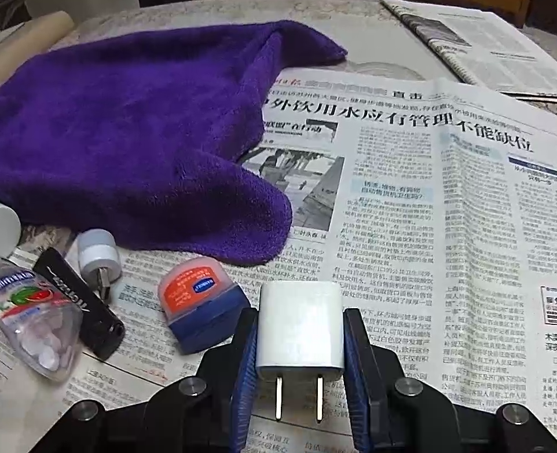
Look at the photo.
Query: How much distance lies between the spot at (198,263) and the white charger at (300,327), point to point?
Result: 7.4 centimeters
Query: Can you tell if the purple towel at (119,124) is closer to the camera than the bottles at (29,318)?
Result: Nope
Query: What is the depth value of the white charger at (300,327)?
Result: 9.9 centimeters
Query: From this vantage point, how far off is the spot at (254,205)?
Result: 17.5 centimeters
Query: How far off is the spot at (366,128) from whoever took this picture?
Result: 23.7 centimeters
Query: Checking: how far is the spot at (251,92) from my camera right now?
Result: 21.7 centimeters
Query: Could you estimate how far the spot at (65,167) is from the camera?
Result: 23.4 centimeters
